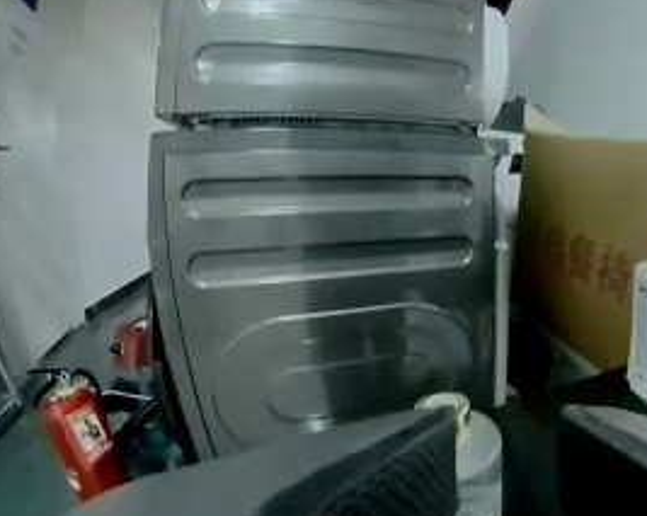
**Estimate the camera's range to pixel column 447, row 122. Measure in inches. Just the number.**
19.8

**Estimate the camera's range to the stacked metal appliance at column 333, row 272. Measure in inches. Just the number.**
21.2

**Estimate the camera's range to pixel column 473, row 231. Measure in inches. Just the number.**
21.2

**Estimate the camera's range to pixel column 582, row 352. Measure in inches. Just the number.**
22.8

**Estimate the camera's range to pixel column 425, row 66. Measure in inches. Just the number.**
19.1

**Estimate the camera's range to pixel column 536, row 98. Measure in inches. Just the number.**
56.0

